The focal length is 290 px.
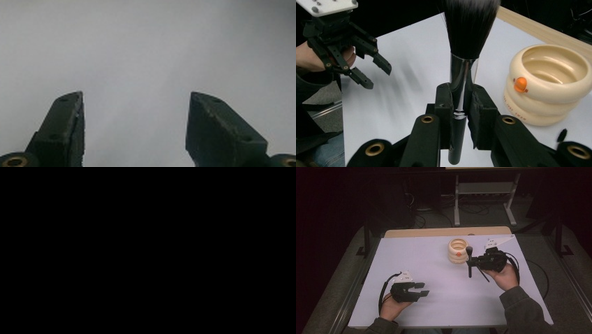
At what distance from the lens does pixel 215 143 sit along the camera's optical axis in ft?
0.277

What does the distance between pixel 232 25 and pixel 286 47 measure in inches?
2.13

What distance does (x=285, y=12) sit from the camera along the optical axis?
32.6cm

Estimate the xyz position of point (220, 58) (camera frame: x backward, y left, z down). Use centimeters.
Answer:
(-26.0, -6.2, -2.1)

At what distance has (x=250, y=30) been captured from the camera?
293 mm

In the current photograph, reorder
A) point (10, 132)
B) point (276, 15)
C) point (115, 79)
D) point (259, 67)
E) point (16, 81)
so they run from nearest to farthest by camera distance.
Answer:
point (10, 132) → point (16, 81) → point (115, 79) → point (259, 67) → point (276, 15)

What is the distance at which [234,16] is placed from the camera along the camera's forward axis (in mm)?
302

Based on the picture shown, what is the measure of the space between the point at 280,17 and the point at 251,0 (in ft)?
0.113

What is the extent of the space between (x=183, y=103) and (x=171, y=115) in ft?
0.051

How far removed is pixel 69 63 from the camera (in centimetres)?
21.6

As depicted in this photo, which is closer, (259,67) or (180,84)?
(180,84)

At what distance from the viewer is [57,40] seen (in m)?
0.228

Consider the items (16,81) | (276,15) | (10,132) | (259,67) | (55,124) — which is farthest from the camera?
(276,15)

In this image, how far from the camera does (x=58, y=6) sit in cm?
25.2

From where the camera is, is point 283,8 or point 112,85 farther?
point 283,8

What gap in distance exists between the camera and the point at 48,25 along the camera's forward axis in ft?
0.770

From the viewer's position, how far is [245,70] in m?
0.258

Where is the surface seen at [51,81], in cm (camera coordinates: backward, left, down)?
(-20.3, 7.0, -0.2)

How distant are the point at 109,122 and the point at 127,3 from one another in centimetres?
13.2

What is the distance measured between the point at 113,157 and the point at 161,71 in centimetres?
8.4

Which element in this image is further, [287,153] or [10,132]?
[287,153]

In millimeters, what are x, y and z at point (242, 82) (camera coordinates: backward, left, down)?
(-249, -77, -1)
